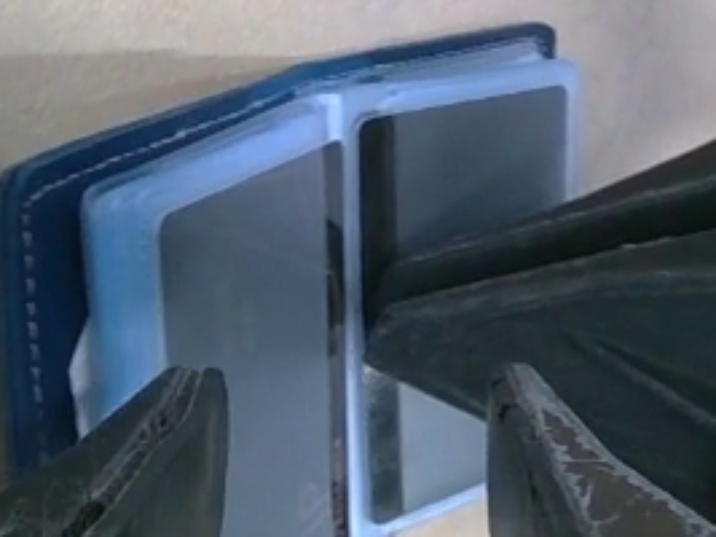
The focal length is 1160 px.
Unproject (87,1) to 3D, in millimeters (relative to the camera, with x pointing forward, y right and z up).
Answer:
(172, -40, 40)

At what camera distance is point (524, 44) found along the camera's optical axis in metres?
0.247

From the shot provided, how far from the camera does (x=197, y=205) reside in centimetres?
16.9

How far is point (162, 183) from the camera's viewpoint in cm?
16.3

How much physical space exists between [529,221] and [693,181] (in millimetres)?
31

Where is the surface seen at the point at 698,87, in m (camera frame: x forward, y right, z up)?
(0.324, 0.098, 0.052)

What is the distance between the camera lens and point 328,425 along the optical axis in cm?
21.3

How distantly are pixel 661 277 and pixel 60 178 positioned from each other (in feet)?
0.316

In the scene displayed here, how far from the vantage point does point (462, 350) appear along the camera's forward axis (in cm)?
21.0

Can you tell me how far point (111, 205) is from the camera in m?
0.159

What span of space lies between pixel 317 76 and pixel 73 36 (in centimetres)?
5.2

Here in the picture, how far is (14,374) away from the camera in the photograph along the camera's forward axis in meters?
0.169

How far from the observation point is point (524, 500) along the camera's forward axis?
107 mm

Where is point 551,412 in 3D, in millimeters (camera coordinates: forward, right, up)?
(124, 21, -15)

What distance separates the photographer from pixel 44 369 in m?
0.167
